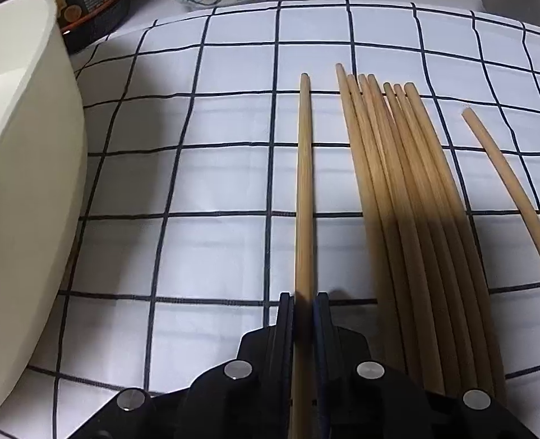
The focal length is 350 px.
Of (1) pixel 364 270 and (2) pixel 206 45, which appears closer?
(1) pixel 364 270

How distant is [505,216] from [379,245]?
0.071 m

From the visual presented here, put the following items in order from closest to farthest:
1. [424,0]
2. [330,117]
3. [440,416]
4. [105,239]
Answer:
[440,416]
[105,239]
[330,117]
[424,0]

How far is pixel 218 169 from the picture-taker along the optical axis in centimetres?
16.2

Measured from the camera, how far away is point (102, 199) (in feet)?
0.527

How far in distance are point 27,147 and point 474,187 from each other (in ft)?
0.627

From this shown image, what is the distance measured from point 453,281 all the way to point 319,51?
0.494 feet

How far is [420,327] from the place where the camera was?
11.6 centimetres

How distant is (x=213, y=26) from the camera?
0.200m

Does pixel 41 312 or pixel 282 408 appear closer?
pixel 282 408

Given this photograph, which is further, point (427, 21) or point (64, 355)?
point (427, 21)

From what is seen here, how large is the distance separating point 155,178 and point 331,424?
0.447 ft

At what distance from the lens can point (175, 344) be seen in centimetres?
12.6

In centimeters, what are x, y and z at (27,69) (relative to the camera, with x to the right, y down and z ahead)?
(-8.7, -5.1, 9.0)

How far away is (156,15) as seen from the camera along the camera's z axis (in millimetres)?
247

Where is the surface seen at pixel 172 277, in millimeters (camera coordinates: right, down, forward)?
(-41, 24, 139)

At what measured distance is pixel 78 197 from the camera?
0.143 m

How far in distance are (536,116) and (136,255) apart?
0.815 feet

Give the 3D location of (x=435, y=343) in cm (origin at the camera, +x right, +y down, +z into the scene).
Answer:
(6.1, 4.7, 11.2)

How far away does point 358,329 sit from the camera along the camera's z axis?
0.124 metres

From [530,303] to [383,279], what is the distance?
7.4 centimetres

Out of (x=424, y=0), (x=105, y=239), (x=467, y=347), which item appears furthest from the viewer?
(x=424, y=0)

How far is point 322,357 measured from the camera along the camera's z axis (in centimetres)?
8.5
